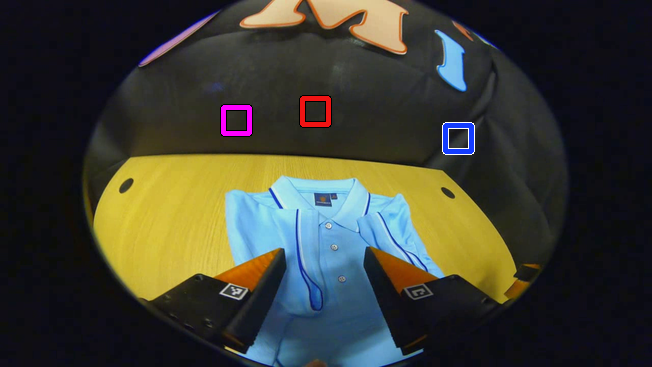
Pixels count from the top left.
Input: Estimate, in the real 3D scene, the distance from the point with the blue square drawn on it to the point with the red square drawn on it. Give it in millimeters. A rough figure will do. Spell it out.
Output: Four hundred seventy-six millimetres
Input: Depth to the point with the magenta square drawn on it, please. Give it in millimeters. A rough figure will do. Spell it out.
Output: Two hundred forty-nine millimetres
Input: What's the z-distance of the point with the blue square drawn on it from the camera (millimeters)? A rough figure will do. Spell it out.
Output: Three hundred ninety millimetres
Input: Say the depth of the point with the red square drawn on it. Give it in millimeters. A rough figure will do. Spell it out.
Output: Two hundred seventy-six millimetres
